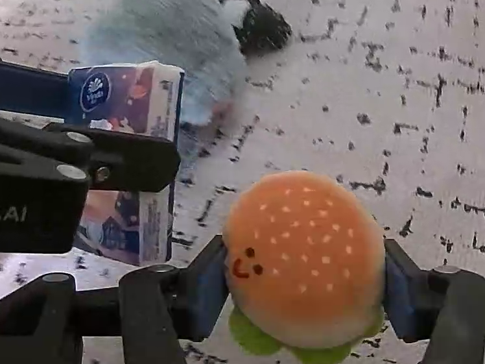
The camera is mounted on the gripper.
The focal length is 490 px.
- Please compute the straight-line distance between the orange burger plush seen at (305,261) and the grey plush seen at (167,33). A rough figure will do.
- 0.17 m.
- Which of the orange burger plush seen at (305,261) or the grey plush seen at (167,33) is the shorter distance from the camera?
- The orange burger plush.
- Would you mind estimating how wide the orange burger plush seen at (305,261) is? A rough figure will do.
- 0.04 m.
